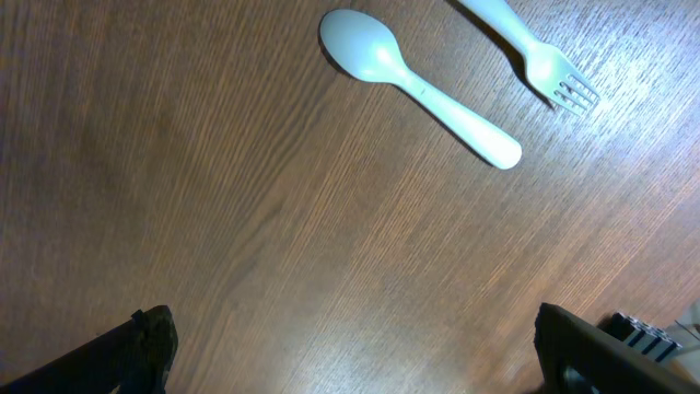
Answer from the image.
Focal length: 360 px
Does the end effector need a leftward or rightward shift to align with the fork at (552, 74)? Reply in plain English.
Right, no doubt.
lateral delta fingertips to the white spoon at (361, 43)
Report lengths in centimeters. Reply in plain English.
It's 0.8cm right.
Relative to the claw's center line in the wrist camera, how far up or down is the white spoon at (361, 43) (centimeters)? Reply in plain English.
Just 6.6cm up.
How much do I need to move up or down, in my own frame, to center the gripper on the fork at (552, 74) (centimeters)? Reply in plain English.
4.8cm up.
